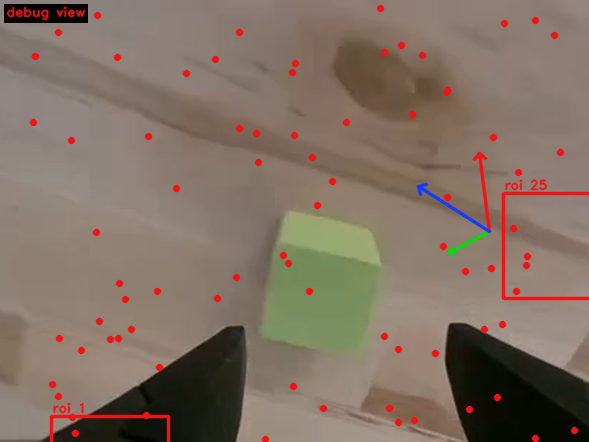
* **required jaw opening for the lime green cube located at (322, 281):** 1.2 inches.
